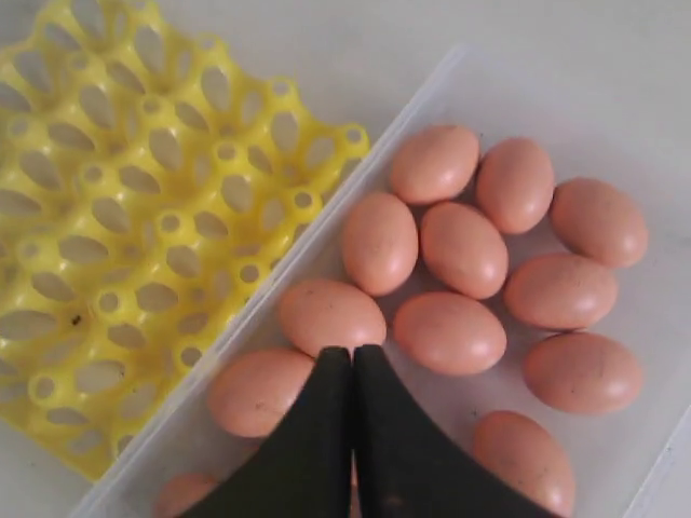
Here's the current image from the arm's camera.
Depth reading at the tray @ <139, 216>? Approximately 11.4 in.
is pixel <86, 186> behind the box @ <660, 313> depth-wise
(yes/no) No.
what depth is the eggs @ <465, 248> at Approximately 10.8 in.
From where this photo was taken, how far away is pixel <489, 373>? Approximately 12.1 in.
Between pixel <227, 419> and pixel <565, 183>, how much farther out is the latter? Approximately 1.8 in.
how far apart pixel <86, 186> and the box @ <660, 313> Approximately 13.2 in.
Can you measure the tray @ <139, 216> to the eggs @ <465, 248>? Approximately 6.9 in.
